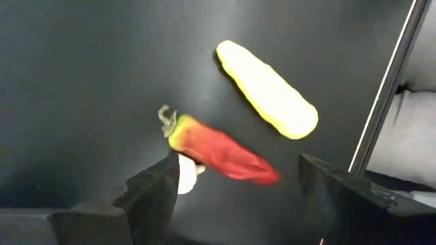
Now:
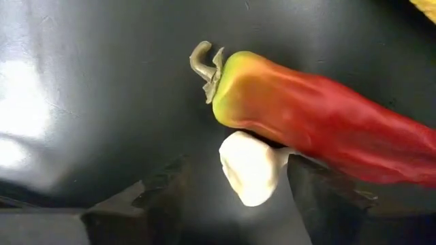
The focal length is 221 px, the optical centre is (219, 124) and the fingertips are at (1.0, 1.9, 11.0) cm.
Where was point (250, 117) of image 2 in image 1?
[187, 146]
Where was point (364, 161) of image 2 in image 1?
[232, 168]
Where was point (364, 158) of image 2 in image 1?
[233, 167]
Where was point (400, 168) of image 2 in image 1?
[246, 172]
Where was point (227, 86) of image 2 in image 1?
[179, 130]
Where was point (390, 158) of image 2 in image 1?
[243, 168]
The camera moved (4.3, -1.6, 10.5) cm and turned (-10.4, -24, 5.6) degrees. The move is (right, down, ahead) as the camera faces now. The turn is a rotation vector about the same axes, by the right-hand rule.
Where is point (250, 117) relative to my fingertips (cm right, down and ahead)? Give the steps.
In image 1: (187, 146)
Lens distortion: small
Corrected for the turn = (187, 146) rotated by (10.4, 24, -5.6) degrees = (282, 104)
Disparity in x = 282 - 250 = 32 px
Pixels from centre = 282 - 219 = 63 px
Depth = (focal length * move right - pixels from centre * move ahead) / disparity = (221 * 4.3 - 63 * 10.5) / 32 = (950.3 - 661.5) / 32 = 288.8 / 32 = 9.0 cm
Right of the camera = (x - centre x) * depth / focal length = (250 - 219) * 9.0 / 221 = 1.3 cm
Down from the camera = (y - centre y) * depth / focal length = (117 - 124) * 9.0 / 221 = -0.3 cm
From the fingertips = (right, down, depth) - fingertips = (1.3, -0.3, 9.0) - (1.0, 1.9, 11.0) = (0.3, -2.2, -2.0) cm
Would closing now pinch that exact spot? no
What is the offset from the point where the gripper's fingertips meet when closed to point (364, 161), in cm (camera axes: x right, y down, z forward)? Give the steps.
In image 1: (232, 168)
Lens distortion: small
Corrected for the turn = (232, 168) rotated by (10.4, 24, -5.6) degrees = (335, 123)
Disparity in y = 123 - 161 = -38 px
Pixels from centre = 123 - 124 = -1 px
Depth = (focal length * move down - pixels from centre * move ahead) / disparity = (221 * (-1.6) - (-1) * 10.5) / (-38) = (-353.6 - (-10.5)) / (-38) = -343.1 / (-38) = 9.0 cm
Right of the camera = (x - centre x) * depth / focal length = (364 - 219) * 9.0 / 221 = 5.9 cm
Down from the camera = (y - centre y) * depth / focal length = (161 - 124) * 9.0 / 221 = 1.5 cm
From the fingertips = (right, down, depth) - fingertips = (5.9, 1.5, 9.0) - (1.0, 1.9, 11.0) = (4.9, -0.4, -2.0) cm
Would closing now pinch that exact spot? maybe
